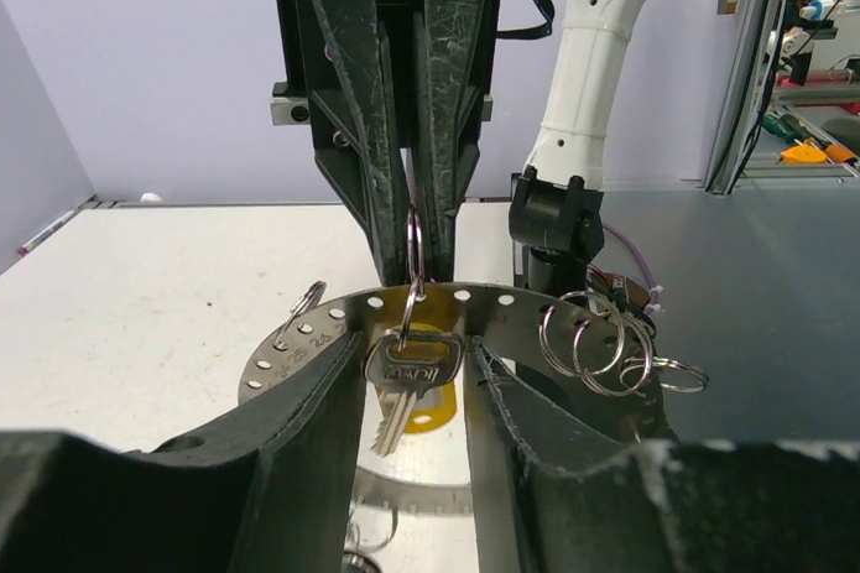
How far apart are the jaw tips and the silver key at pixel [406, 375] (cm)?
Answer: 1.3 cm from the fingertips.
